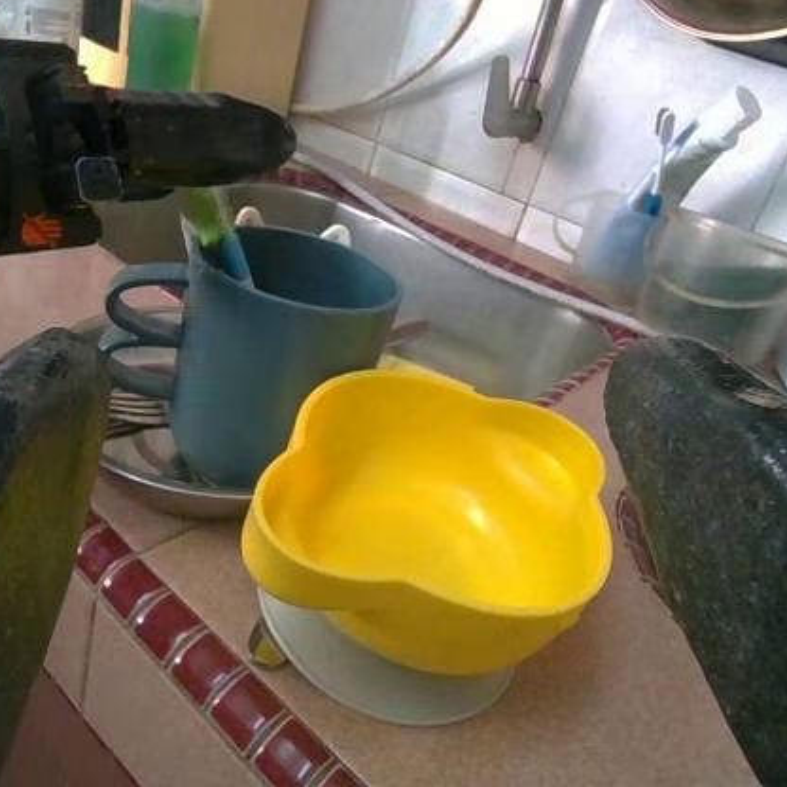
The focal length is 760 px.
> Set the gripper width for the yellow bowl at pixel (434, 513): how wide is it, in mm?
about 102 mm
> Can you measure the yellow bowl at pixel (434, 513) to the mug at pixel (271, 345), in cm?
about 8.8 cm
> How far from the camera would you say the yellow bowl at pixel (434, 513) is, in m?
about 0.283 m
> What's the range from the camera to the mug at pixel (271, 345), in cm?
about 27.1 cm
